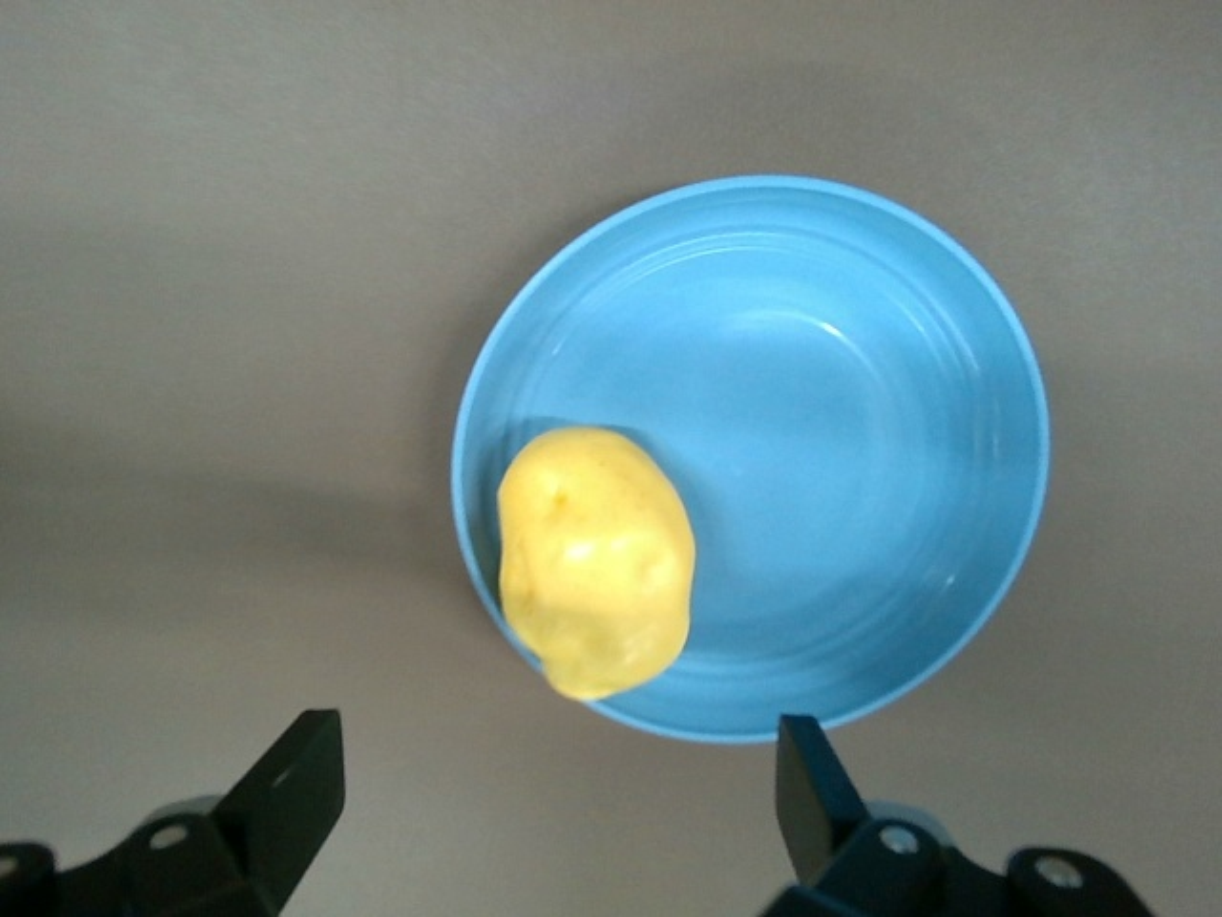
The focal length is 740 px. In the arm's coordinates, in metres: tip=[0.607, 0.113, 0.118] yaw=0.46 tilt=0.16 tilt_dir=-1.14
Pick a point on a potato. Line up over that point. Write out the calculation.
Potato: pixel (594, 558)
Spot straight below the gripper: (579, 596)
Gap right in the image ≈ 0.005 m
Gap up in the image ≈ 0.012 m
Image right, in the arm's axes = (cos(yaw), sin(yaw)) = (cos(0.46), sin(0.46)) = (0.896, 0.444)
Image up, in the arm's axes = (-sin(yaw), cos(yaw)) = (-0.444, 0.896)
Move = gap right × image right + gap up × image up = 0.005 × (0.896, 0.444) + 0.012 × (-0.444, 0.896) = (-0.001, 0.013) m
New position = tip + move = (0.607, 0.113) + (-0.001, 0.013) = (0.606, 0.126) m
Distance to move = √((-0.001)² + 0.013²) = 0.013 m
Lined up already (within 0.02 m)? 0.013 < 0.02, so yes
